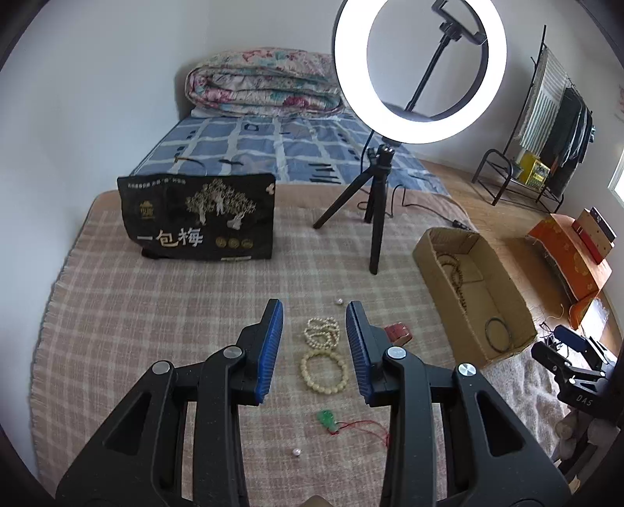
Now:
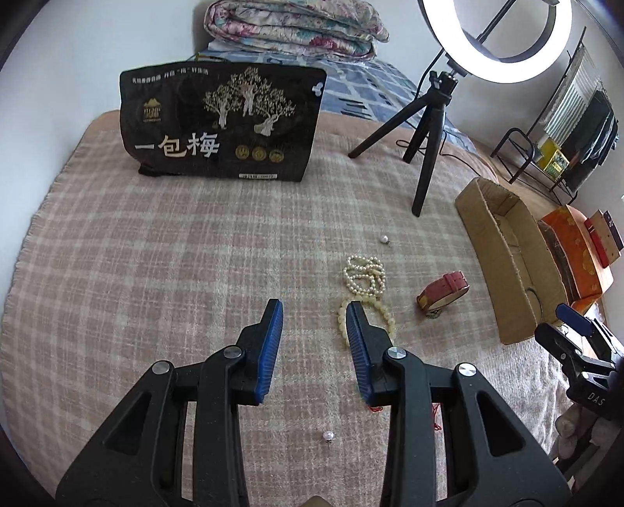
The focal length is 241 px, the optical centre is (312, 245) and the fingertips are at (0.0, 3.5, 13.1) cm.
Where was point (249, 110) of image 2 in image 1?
[220, 211]
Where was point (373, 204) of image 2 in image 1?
[332, 271]
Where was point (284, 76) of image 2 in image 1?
[243, 183]
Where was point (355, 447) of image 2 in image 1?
[320, 461]
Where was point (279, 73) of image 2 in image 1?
[239, 181]
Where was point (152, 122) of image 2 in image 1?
[148, 219]
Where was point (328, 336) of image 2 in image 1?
[293, 380]
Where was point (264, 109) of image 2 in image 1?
[232, 209]
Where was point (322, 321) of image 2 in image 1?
[288, 370]
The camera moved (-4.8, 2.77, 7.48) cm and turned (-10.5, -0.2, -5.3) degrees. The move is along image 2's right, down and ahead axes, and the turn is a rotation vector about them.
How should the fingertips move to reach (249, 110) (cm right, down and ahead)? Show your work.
Same point in image 1: (220, 211)
Lens distortion: too large to triangulate
Estimated depth ≈ 21.7 cm
Right of the camera ≈ -6.6 cm
Down from the camera ≈ -14.0 cm
From the fingertips = (right, down, depth) − fingertips = (-6.6, -14.0, 21.7) − (0.0, 3.5, 13.1) = (-6.6, -17.5, 8.6) cm
Between the fingers? no
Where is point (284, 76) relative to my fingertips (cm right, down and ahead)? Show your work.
Same point in image 1: (243, 183)
Lens distortion: too large to triangulate
Estimated depth ≈ 19.0 cm
Right of the camera ≈ -2.7 cm
Down from the camera ≈ -16.3 cm
From the fingertips = (right, down, depth) − fingertips = (-2.7, -16.3, 19.0) − (0.0, 3.5, 13.1) = (-2.7, -19.8, 5.9) cm
Between the fingers? no
